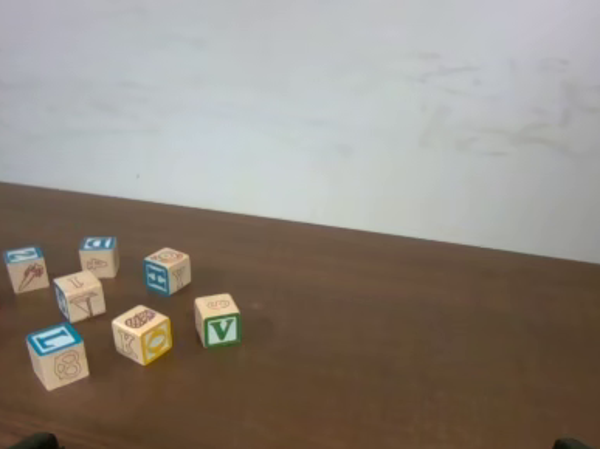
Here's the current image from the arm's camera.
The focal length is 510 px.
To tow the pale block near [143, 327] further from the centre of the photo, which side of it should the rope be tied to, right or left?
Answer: left
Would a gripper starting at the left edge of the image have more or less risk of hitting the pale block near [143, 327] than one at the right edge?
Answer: more
